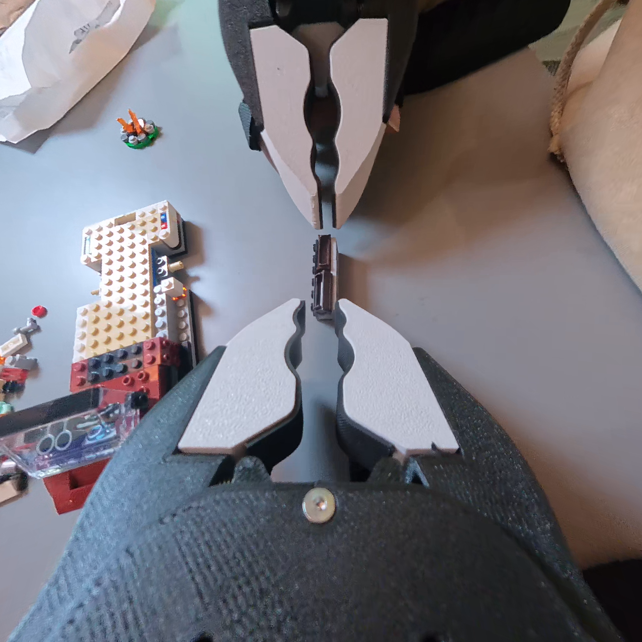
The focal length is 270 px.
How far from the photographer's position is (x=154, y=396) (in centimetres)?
13.6

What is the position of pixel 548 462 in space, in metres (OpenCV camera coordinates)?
(0.105, 0.066, 0.125)

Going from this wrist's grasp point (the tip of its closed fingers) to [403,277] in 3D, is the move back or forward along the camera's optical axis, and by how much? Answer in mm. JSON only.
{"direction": "forward", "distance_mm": 23}

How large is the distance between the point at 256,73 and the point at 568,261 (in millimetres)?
196

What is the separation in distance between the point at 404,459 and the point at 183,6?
533 millimetres

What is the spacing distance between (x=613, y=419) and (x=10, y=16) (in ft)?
2.557

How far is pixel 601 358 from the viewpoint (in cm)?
13.6

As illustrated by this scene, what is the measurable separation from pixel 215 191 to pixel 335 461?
21.2 centimetres

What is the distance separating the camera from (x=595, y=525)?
0.376 feet

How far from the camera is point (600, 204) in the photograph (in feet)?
0.498

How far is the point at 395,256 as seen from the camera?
173 millimetres

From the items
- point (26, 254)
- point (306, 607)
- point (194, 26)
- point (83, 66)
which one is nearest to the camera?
point (306, 607)

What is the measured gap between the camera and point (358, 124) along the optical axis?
0.137m

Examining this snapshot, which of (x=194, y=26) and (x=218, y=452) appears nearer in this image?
(x=218, y=452)

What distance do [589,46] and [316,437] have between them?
0.317 meters

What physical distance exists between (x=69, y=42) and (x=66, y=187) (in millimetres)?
173

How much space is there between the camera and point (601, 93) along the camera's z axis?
141 millimetres

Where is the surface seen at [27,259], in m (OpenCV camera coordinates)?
(-0.237, -0.050, 0.217)

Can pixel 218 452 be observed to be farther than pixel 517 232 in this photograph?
No

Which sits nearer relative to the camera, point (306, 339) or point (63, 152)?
point (306, 339)

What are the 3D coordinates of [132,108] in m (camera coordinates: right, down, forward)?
(-0.190, -0.214, 0.271)

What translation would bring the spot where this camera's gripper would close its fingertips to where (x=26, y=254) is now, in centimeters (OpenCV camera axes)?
(-23.9, -4.5, 7.5)

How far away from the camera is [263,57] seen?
12.9 cm

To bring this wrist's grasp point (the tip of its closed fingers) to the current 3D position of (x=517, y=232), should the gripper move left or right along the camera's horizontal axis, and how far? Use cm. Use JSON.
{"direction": "right", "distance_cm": 12.2}

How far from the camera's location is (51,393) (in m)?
0.172

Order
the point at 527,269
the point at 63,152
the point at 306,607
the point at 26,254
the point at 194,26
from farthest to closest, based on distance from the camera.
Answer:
1. the point at 194,26
2. the point at 63,152
3. the point at 26,254
4. the point at 527,269
5. the point at 306,607

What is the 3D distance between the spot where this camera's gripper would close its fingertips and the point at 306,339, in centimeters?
2.8
